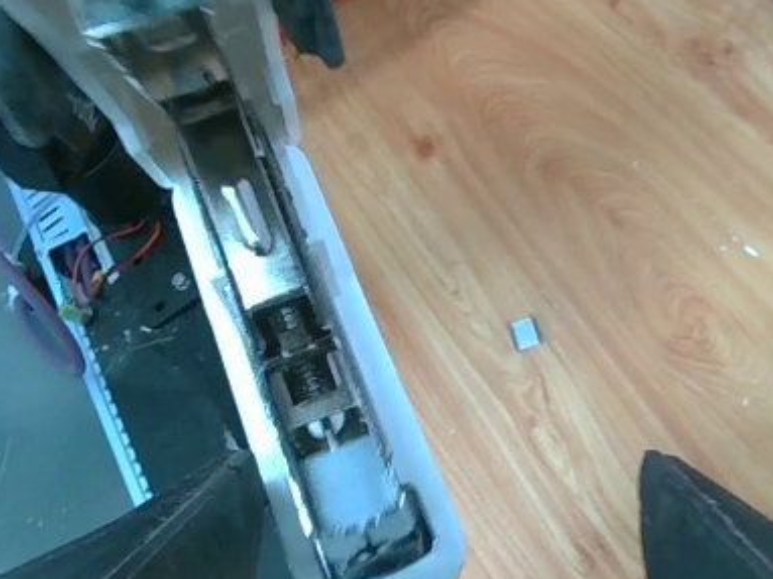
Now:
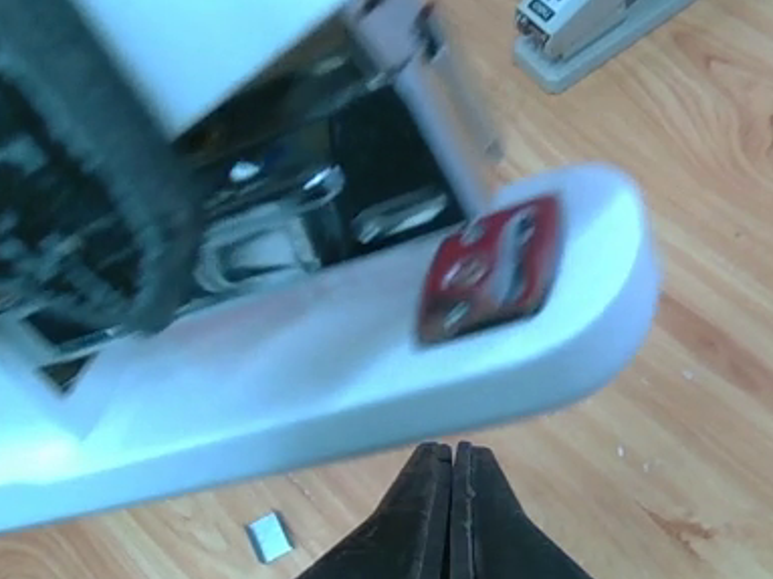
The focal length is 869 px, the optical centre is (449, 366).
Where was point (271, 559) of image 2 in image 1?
[523, 349]
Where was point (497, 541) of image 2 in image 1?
on the gripper
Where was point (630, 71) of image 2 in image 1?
out of view
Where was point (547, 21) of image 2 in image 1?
out of view
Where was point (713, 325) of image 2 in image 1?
out of view
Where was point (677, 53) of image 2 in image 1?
out of view
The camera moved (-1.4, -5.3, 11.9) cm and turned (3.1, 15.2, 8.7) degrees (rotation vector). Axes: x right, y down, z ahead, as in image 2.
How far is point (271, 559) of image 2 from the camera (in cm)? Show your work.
Same point in image 1: (523, 349)
Lens distortion: small
With the camera's turn undone = (523, 349) rotated by (-3.1, -15.2, -8.7) degrees = (292, 403)
Parallax in y = 403 - 559 = -156 px
Pixels from centre = 403 - 366 = 37 px
Depth = (focal length * move down - pixels from centre * move ahead) / parallax = (869 * (-5.3) - 37 * 11.9) / (-156) = (-4605.7 - 440.3) / (-156) = -5046 / (-156) = 32.3 cm
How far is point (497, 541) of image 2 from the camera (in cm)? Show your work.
Same point in image 1: it moves with the camera, so can't triangulate
Depth: about 9.8 cm
